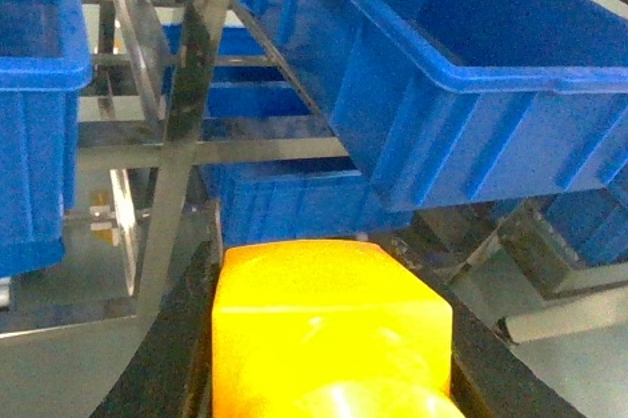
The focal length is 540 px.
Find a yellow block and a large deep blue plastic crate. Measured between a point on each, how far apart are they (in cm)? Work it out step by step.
Yellow block: at (331, 340), depth ≈ 6.9 cm
Large deep blue plastic crate: at (471, 80), depth ≈ 43.5 cm
Gap across the image ≈ 18.6 cm
Depth gap = 43.5 - 6.9 = 36.6 cm
Straight-line distance = √(gap across the image² + depth gap²) = √(18.6² + 36.6²) = 41.1 cm
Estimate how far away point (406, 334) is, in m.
0.07
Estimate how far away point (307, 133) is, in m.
0.66
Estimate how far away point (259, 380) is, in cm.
7.0
